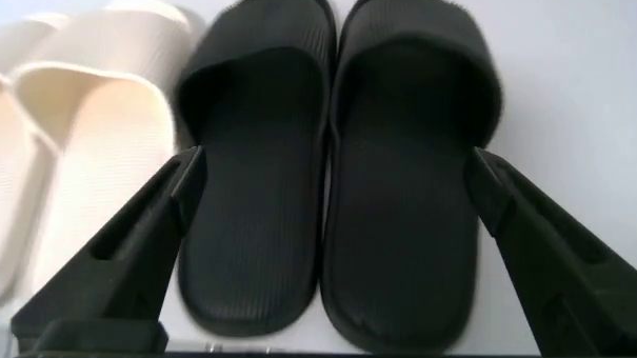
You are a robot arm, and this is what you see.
depth at the surface at 367,230: 19.9 cm
the surface at 199,280 → the surface at 371,223 length: 10.6 cm
the surface at 250,319 depth value: 18.8 cm
the surface at 449,122 depth estimate: 21.7 cm
the surface at 367,230 ↔ the surface at 449,122 distance: 8.7 cm
depth reading for the surface at 321,120: 21.7 cm
distance from the surface at 321,120 to the surface at 194,281: 12.4 cm
